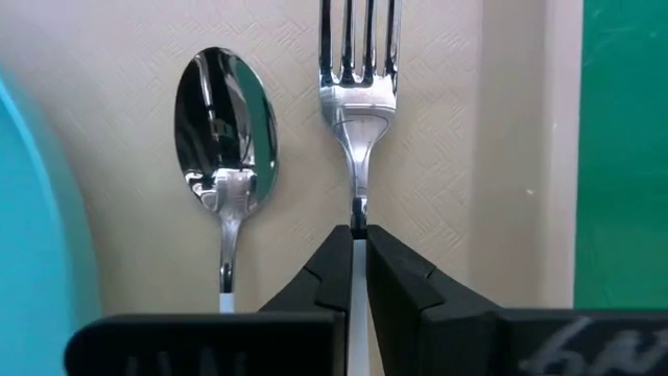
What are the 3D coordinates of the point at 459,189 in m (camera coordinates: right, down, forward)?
(0.045, 0.001, 0.120)

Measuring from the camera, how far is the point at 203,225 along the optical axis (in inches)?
5.13

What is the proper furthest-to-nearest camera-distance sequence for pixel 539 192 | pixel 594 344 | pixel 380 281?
1. pixel 539 192
2. pixel 380 281
3. pixel 594 344

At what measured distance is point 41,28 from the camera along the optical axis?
136 mm

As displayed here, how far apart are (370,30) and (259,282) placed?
0.313ft

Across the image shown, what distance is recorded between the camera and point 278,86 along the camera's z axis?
0.13 m

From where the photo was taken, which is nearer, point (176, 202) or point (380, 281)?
point (380, 281)

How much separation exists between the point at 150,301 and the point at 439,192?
118mm

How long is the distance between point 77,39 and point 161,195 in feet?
0.23

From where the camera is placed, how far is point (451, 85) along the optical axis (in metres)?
0.12

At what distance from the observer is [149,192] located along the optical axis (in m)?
0.13

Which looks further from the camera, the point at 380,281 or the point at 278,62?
the point at 278,62

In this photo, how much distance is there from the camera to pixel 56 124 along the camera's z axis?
0.442 feet

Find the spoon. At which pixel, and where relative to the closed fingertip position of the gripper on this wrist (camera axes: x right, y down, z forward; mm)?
[225,115], offset (-45, -42, 3)

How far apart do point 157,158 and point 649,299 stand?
0.19 metres

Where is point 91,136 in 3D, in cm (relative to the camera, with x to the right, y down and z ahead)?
(-9.5, -2.0, 13.4)

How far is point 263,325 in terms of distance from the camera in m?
0.03

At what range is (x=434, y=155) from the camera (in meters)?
0.12
